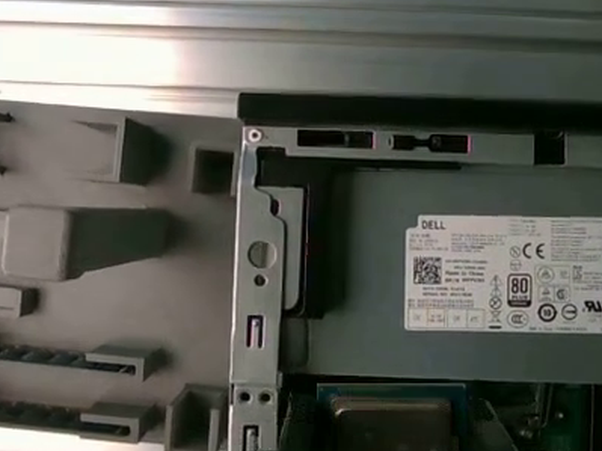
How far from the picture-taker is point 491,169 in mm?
214

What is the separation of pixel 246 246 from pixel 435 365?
82mm

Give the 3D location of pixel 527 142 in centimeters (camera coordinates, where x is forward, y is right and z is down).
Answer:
(20.4, 8.0, -2.9)

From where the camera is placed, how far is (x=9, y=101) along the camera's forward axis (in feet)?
1.296

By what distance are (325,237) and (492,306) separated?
2.63 inches

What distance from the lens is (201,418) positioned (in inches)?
14.93

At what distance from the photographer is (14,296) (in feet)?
1.269

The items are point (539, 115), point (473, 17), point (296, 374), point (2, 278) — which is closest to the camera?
point (539, 115)

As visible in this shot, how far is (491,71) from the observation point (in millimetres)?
367

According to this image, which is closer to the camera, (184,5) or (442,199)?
(442,199)

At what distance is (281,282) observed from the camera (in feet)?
0.690

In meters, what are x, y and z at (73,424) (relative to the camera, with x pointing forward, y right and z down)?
(0.375, -0.135, 0.119)

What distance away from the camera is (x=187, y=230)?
38.5cm

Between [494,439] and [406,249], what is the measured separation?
0.100 meters

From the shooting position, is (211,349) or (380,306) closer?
(380,306)

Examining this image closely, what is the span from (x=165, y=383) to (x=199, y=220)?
0.344 ft

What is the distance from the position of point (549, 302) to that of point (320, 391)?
0.107 m

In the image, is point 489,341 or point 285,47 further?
point 285,47

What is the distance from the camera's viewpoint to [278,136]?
8.40 inches

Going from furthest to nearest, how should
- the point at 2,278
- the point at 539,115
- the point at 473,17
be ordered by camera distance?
the point at 2,278 → the point at 473,17 → the point at 539,115

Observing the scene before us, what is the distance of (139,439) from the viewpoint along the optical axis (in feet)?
1.207

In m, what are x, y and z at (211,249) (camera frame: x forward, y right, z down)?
(0.384, -0.055, 0.015)
